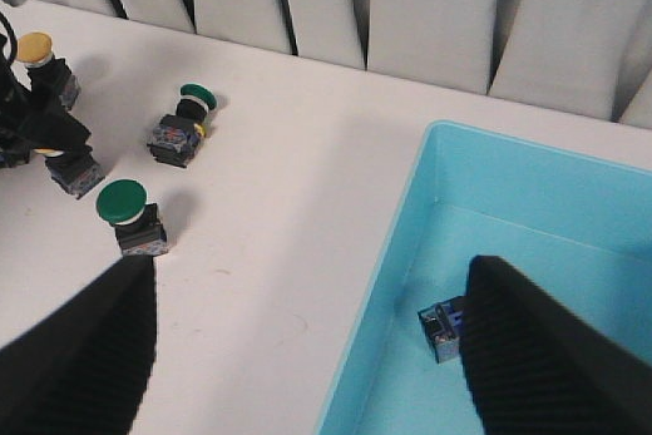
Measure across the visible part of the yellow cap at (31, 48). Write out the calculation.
True size ≈ 3.1 cm
Edges: (18, 48), (50, 48)
Apparent size = 50 − 18 = 32 px
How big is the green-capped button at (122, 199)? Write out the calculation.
True size ≈ 3.8 cm
Edges: (103, 219), (139, 183)
Apparent size = √((139 − 103)² + (219 − 183)²) = 51 px
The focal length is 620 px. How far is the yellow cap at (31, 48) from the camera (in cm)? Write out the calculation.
Distance from the camera = focal length × true size / apparent size = 620 × 3.1 / 32 = 60.1 cm
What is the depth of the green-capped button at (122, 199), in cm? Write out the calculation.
Distance from the camera = focal length × true size / apparent size = 620 × 3.8 / 51 = 46.2 cm
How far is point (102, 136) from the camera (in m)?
0.62
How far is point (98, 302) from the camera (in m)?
0.09
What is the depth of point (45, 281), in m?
0.53
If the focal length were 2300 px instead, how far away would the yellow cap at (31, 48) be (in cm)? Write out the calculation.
Distance from the camera = focal length × true size / apparent size = 2300 × 3.1 / 32 = 222.8 cm
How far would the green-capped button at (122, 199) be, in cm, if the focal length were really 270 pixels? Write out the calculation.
Distance from the camera = focal length × true size / apparent size = 270 × 3.8 / 51 = 20.1 cm
